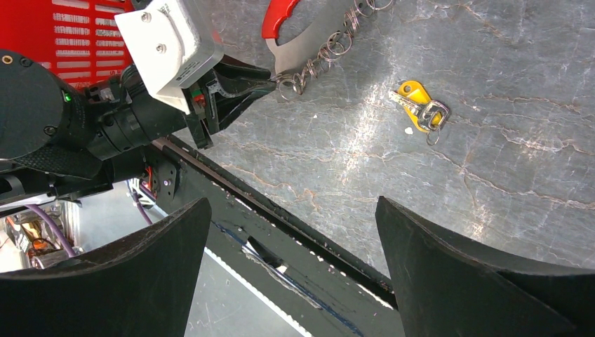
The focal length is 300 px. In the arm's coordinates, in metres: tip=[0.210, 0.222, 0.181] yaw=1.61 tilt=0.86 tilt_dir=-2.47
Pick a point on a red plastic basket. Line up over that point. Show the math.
Red plastic basket: at (62, 31)
Going straight down, the gripper lands at: (394, 153)
Error right in the image: about -0.396 m
Error up in the image: about 0.138 m
Image right, in the arm's axes = (cos(yaw), sin(yaw)) = (cos(1.61), sin(1.61)) = (-0.039, 0.999)
Image up, in the arm's axes = (-sin(yaw), cos(yaw)) = (-0.999, -0.039)
Move = error right * image right + error up * image up = -0.396 * (-0.039, 0.999) + 0.138 * (-0.999, -0.039) = (-0.122, -0.401) m
New position = tip + move = (0.210, 0.222) + (-0.122, -0.401) = (0.088, -0.179) m
Length of the move = sqrt((-0.122)^2 + (-0.401)^2) = 0.419 m
Already lined up (within 0.02 m)? 0.419 >= 0.02, so no
